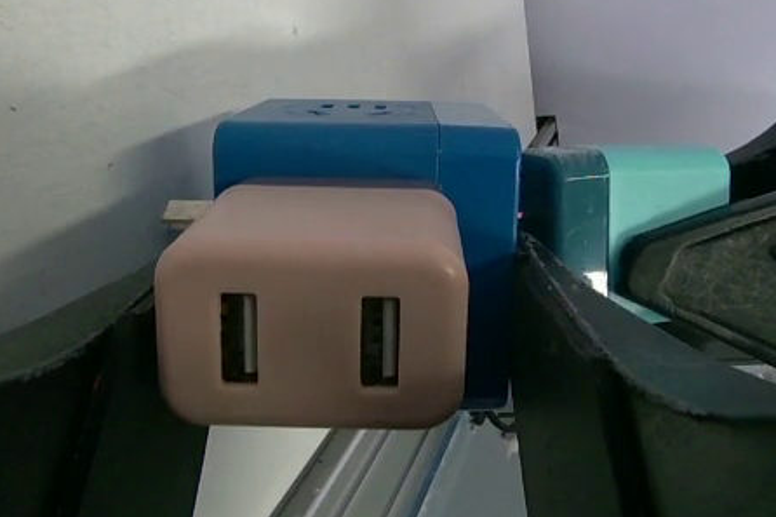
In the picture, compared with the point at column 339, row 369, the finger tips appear higher.
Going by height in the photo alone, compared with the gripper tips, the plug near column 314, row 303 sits lower.
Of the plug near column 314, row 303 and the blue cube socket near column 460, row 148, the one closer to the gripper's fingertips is the blue cube socket.
